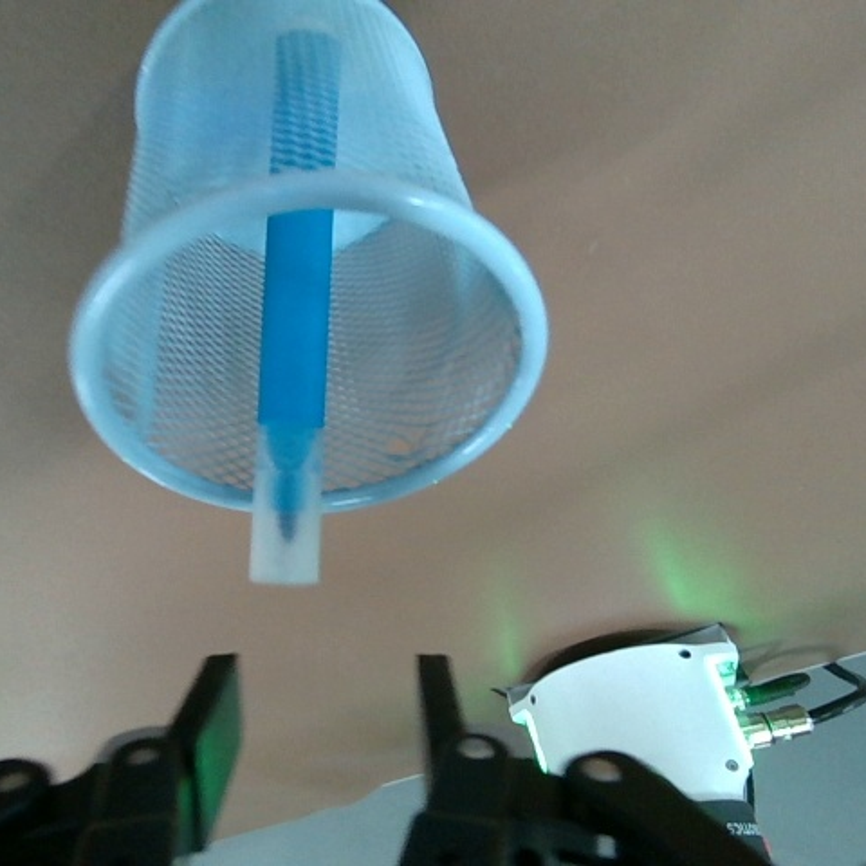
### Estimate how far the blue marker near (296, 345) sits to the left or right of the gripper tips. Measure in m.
0.006 left

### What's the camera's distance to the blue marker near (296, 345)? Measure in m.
0.155

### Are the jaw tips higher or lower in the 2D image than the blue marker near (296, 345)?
lower

